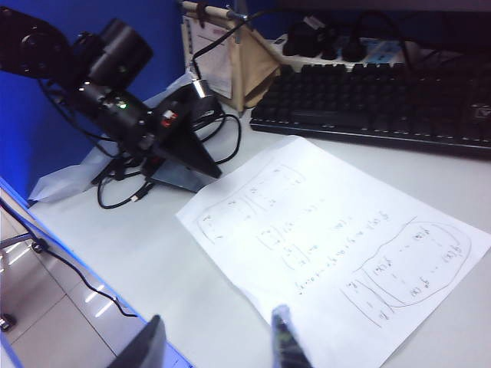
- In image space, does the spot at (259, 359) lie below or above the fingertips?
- Below
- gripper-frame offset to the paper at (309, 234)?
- 7.1 cm right, then 17.1 cm down, then 24.2 cm forward
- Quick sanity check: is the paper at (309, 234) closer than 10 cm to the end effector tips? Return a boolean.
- False
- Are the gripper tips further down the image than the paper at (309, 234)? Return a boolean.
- True
